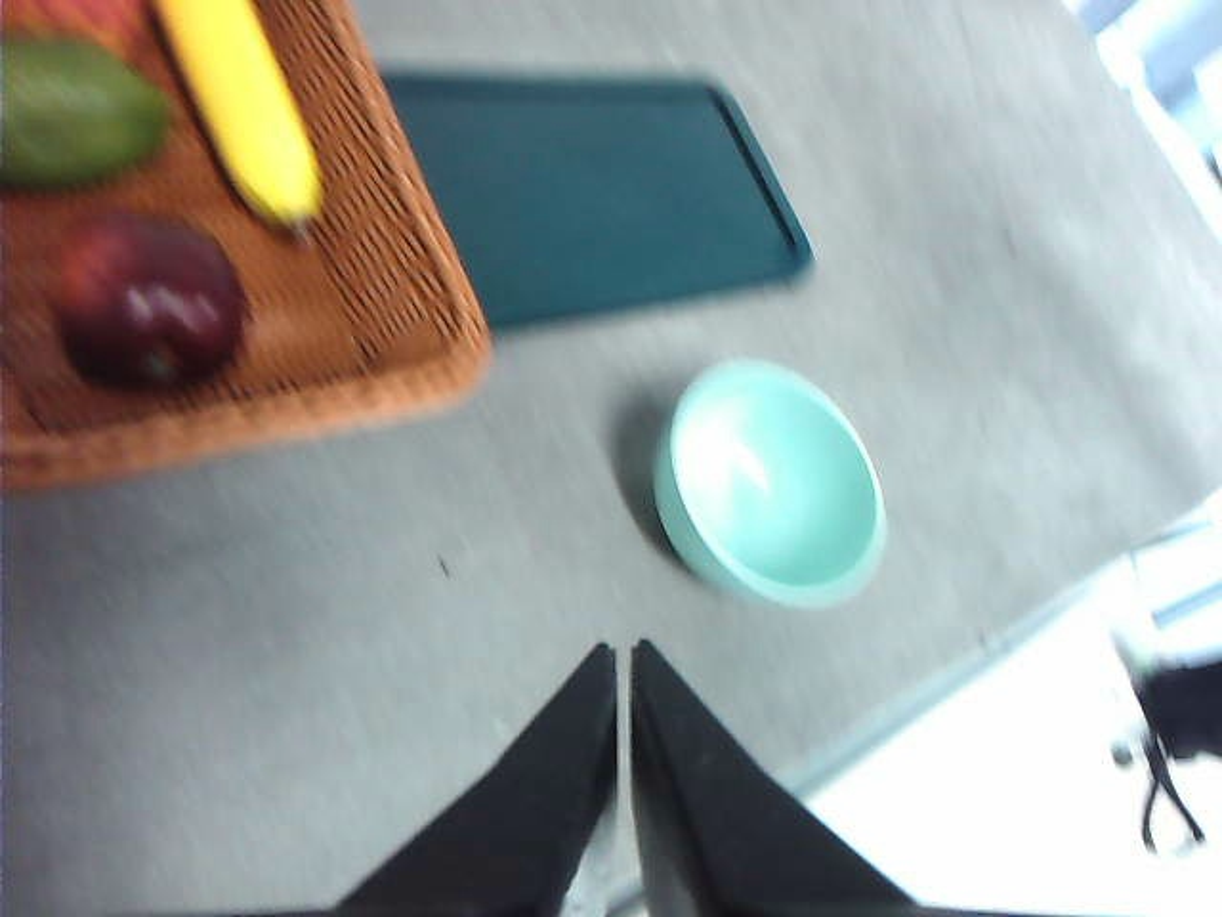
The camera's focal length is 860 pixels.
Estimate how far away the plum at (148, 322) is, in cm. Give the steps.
Actual size ~ 6.3 cm
Edges: (141, 391), (159, 218)
Apparent size = sqrt((159 - 141)**2 + (391 - 218)**2) = 174 px
Depth = focal length * actual size / apparent size = 860 * 6.3 / 174 = 31.1 cm
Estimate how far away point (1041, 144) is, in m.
0.791
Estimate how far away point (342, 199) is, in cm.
39.3
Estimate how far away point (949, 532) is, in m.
0.535
